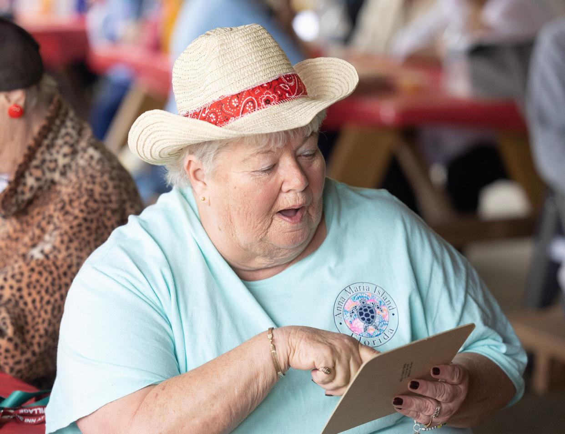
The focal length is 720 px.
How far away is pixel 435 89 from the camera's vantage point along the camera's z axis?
3.69 meters

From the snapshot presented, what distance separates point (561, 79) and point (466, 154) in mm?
1537

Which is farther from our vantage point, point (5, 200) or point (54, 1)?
point (54, 1)

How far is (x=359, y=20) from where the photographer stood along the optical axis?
8266 mm

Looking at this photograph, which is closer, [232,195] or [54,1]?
[232,195]

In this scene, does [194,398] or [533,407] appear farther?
[533,407]

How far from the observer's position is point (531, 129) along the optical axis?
324 centimetres

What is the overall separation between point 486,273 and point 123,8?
3.76m

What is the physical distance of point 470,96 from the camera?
11.5 ft

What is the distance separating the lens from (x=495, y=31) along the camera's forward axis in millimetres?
4770

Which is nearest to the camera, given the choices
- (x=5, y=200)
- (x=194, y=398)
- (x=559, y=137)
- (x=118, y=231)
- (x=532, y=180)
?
(x=194, y=398)

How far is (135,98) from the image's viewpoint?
5.82 m

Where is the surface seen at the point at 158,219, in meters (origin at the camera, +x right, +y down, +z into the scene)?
(-0.28, 0.00, 1.59)

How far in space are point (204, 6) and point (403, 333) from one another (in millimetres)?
2395

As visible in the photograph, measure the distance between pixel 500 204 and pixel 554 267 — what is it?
307 cm

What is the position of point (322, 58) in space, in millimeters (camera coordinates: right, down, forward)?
(95, -374, 1681)

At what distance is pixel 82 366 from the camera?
4.54 ft

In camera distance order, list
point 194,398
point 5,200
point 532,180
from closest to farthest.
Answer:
point 194,398 < point 5,200 < point 532,180

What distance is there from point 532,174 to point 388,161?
33.4 inches

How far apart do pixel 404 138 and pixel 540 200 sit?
92 cm

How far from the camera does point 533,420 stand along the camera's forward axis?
9.87 ft

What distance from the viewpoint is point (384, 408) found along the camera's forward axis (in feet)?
4.56

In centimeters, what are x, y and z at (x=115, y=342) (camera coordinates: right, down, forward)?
(-32, 24, 138)
